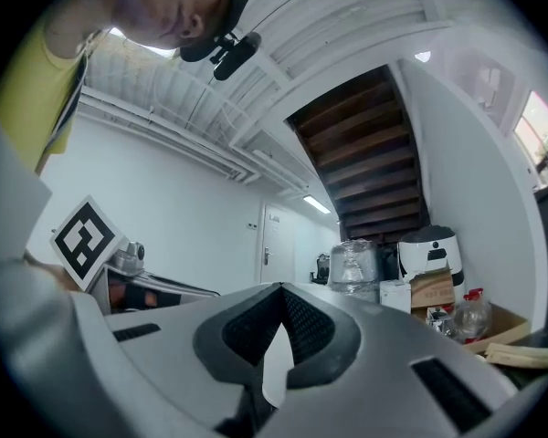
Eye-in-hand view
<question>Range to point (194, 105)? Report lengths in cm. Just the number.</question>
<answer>135.3</answer>
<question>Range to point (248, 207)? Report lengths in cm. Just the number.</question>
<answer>259.3</answer>
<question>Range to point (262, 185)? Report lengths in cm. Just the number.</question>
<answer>293.9</answer>
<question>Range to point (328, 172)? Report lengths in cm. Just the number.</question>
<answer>181.2</answer>
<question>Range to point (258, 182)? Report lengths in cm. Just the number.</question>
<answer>286.0</answer>
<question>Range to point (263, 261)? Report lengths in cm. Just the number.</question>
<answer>258.5</answer>
